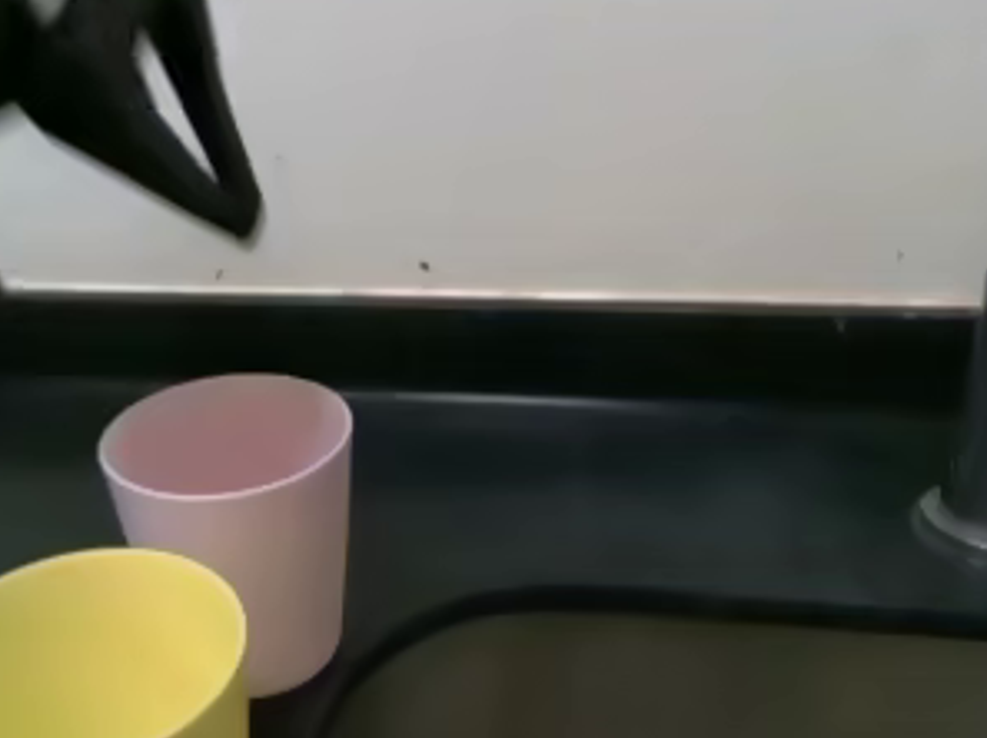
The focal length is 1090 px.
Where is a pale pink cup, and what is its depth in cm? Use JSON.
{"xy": [227, 450], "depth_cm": 35.2}
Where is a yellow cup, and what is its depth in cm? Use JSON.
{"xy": [71, 683], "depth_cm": 27.4}
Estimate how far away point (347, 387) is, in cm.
51.4
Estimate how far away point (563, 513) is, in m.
0.42
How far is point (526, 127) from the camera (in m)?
0.46
